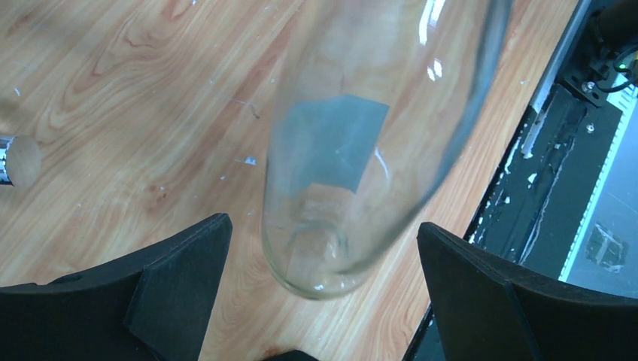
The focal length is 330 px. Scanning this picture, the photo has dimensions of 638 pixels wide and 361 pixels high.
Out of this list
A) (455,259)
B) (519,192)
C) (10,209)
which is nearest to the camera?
(455,259)

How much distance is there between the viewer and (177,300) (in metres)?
0.098

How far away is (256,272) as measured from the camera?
0.949ft

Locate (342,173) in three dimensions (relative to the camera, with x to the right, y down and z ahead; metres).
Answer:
(0.017, -0.010, 0.308)

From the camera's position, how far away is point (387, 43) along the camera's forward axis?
0.337 m

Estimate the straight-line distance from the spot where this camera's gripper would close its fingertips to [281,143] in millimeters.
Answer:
170

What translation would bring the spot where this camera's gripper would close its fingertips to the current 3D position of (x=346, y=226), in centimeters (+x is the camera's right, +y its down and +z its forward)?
(2.1, 2.1, 15.7)

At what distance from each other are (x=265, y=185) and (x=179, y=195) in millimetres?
74

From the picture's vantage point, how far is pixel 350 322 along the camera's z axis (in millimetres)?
304

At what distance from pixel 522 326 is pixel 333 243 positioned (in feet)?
0.776

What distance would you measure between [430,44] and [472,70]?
2.30 inches

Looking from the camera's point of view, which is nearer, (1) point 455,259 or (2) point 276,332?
(1) point 455,259

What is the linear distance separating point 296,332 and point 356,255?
8.8cm

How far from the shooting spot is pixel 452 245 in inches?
4.29

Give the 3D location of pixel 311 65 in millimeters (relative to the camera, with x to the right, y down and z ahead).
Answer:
(-13, -117, 320)

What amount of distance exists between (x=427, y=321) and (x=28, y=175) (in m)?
0.348

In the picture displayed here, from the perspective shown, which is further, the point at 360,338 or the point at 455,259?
the point at 360,338

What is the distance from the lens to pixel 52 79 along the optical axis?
0.875 feet

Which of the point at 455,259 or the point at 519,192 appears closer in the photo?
the point at 455,259

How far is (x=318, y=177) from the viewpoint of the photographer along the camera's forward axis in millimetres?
302

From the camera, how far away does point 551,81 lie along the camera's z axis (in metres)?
0.393

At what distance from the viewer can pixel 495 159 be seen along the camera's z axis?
1.185ft

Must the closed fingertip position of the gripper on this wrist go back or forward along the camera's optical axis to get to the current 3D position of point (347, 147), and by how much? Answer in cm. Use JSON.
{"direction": "forward", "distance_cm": 16.2}

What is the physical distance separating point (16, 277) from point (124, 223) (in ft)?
0.272

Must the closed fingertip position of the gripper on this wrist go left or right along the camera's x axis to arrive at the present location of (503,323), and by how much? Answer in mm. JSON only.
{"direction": "right", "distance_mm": 43}

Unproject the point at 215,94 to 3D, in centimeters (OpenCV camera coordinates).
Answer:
(-10.0, -8.2, 29.7)

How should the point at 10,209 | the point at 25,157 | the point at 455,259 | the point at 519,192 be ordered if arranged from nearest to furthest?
the point at 455,259 < the point at 25,157 < the point at 10,209 < the point at 519,192
